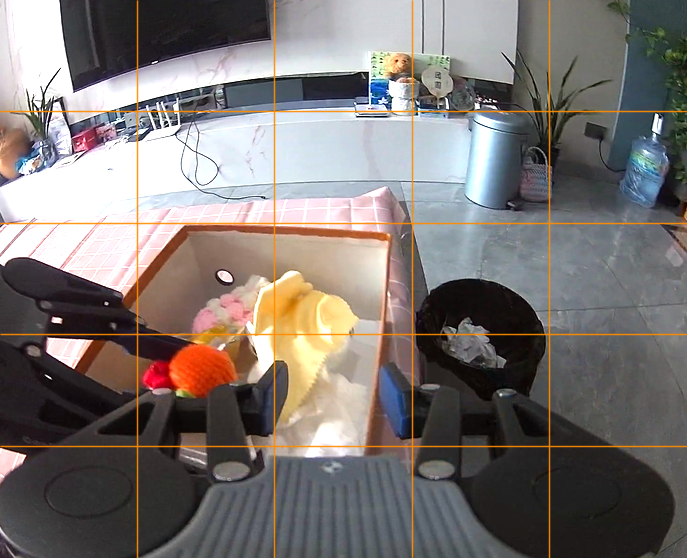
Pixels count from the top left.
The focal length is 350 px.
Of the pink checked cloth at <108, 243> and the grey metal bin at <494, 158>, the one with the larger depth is the grey metal bin.
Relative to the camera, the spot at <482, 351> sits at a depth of 65.9 centimeters.
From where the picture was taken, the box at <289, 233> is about 32.4 centimeters away.
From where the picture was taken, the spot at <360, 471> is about 6.0 centimeters away.
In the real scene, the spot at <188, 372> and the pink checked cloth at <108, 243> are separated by 50.5 centimeters, point to point.
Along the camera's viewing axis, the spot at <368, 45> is 136.6 centimeters out.
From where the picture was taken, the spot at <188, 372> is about 18.3 centimeters away.
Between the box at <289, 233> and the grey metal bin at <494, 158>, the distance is 121.6 centimeters.
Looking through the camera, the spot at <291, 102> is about 154.9 centimeters away.
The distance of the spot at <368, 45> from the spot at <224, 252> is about 148.9 centimeters.
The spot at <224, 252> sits 34.8 centimeters from the camera.
